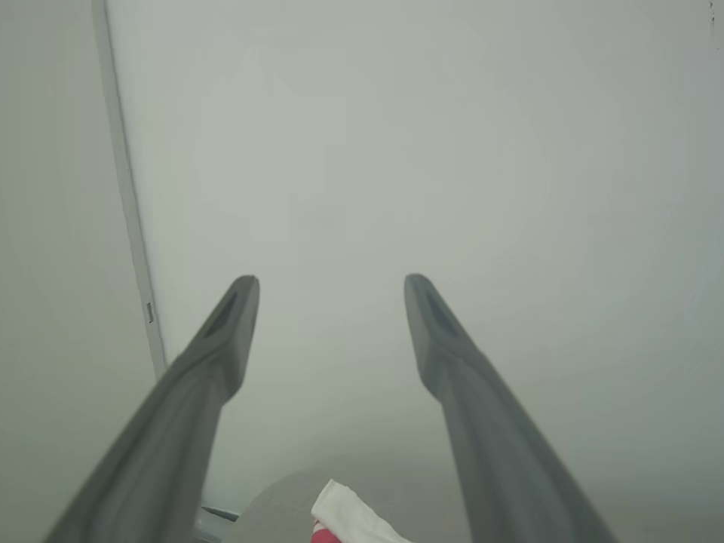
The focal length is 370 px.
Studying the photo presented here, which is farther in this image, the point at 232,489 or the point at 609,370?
the point at 232,489

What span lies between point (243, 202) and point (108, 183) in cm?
24.9

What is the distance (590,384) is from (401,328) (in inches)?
10.55

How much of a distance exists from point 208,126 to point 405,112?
1.125 ft

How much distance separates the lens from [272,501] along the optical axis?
0.41m

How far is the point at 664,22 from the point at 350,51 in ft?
1.26

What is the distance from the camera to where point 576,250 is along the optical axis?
48.8 cm

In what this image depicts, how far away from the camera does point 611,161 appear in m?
0.46

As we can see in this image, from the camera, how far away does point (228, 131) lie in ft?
1.99

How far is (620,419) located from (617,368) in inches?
2.98

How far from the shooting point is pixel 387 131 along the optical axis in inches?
20.86

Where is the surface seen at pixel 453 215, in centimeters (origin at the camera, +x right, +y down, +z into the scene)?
(12.9, -8.1, 52.7)

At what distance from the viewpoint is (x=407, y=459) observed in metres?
0.62

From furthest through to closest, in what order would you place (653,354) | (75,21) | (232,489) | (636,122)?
(232,489)
(75,21)
(653,354)
(636,122)

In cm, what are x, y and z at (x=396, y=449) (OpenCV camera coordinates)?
(5.7, 30.0, 63.3)

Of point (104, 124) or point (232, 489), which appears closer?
point (104, 124)

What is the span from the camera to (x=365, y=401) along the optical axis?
0.64 m

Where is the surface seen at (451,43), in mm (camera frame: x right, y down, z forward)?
(118, -303, 480)

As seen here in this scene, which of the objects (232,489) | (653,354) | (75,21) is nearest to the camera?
(653,354)

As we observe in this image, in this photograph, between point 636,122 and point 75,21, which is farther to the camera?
point 75,21

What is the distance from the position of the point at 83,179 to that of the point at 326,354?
1.643ft

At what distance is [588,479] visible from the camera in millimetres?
541

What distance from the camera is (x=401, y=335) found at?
23.11 inches
